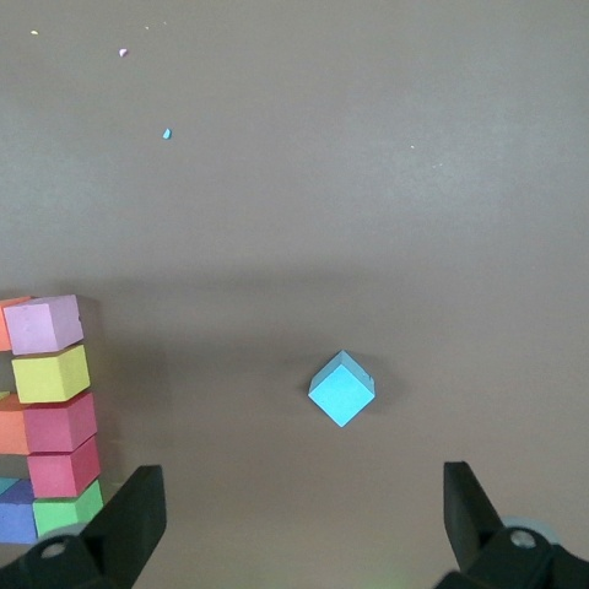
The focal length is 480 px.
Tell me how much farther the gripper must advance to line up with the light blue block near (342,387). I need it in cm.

roughly 40 cm

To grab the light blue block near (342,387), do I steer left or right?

right

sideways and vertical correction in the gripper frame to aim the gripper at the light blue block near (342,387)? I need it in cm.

2 cm to the right, 10 cm down

